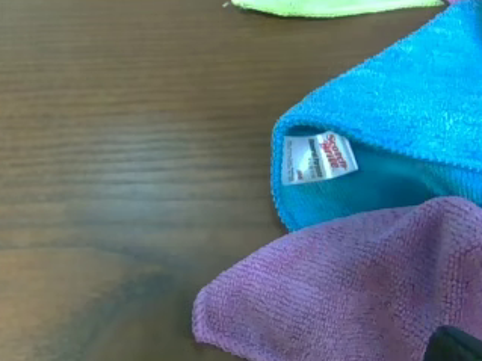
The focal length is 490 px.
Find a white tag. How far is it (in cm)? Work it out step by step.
Position in the image: (319, 156)
Endpoints: (283, 161), (352, 153)
Span in pixels = √((352 − 283)² + (161 − 153)²) = 69 px
Real span ≈ 2.8 cm
Distance from the camera = focal length × real span ÷ span in pixels = 490 × 2.8 ÷ 69 = 19.9 cm
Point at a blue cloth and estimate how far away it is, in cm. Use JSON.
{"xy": [422, 106], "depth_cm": 20.1}
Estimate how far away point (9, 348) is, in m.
0.178
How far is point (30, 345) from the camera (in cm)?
17.9
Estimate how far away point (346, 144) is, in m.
0.198
